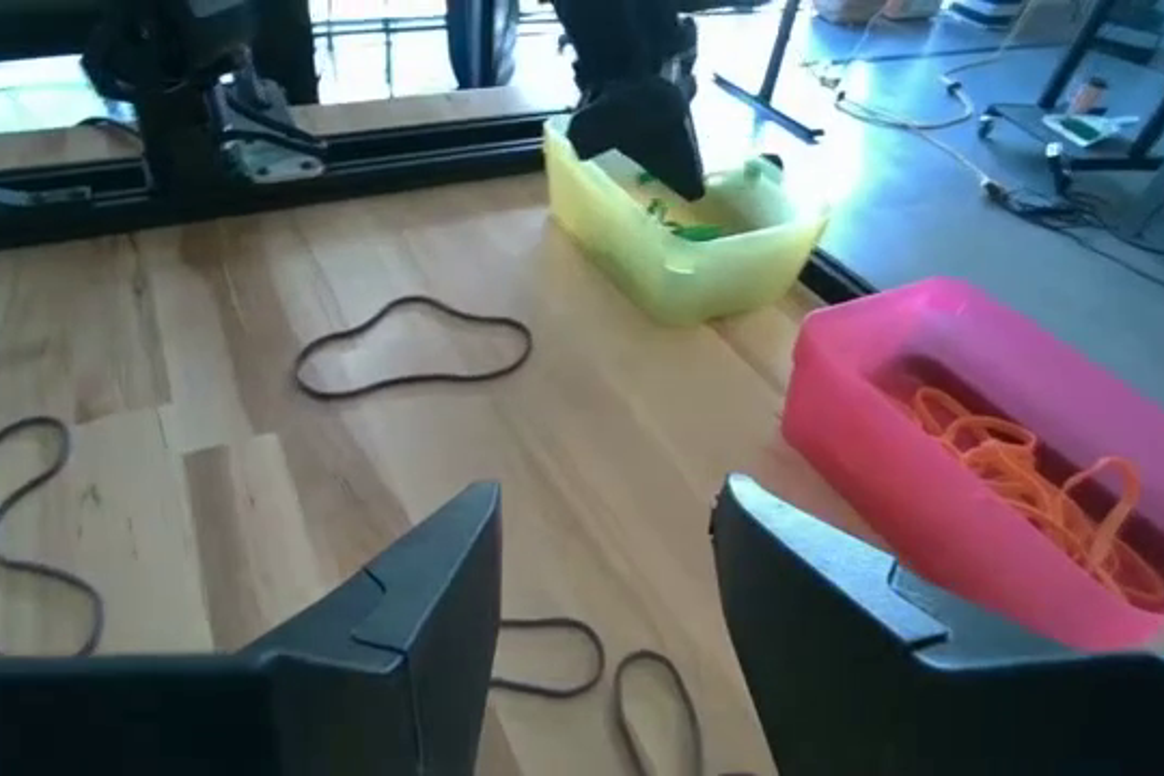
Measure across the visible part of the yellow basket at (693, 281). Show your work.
Real size ≈ 18.4 cm
Edges: (553, 207), (806, 261)
Size in the image = √((806 - 553)² + (261 - 207)²) = 259 px
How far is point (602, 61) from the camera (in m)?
0.357
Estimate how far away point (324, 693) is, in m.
0.039
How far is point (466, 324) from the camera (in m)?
0.427
